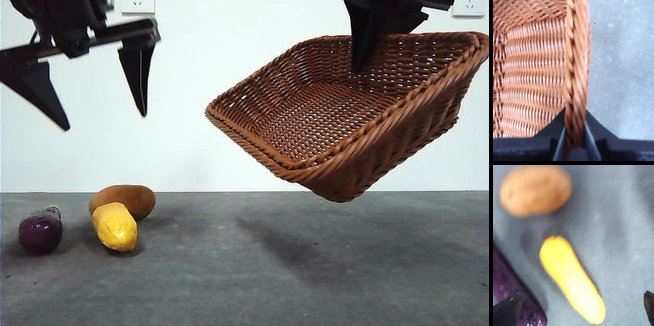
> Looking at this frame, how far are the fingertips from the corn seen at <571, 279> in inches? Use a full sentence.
The Euclidean distance from the gripper fingertips to the corn seen at <571, 279> is 4.0 inches.
